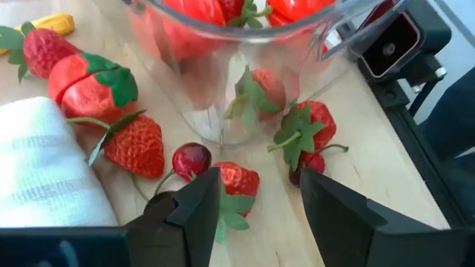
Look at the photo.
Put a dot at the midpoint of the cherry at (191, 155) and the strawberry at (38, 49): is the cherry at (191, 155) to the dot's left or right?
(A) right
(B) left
(A)
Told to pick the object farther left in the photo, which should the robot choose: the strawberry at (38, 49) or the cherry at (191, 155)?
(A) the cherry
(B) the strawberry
(B)
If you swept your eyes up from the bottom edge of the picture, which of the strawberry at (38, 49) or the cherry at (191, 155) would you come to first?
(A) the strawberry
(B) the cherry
(B)
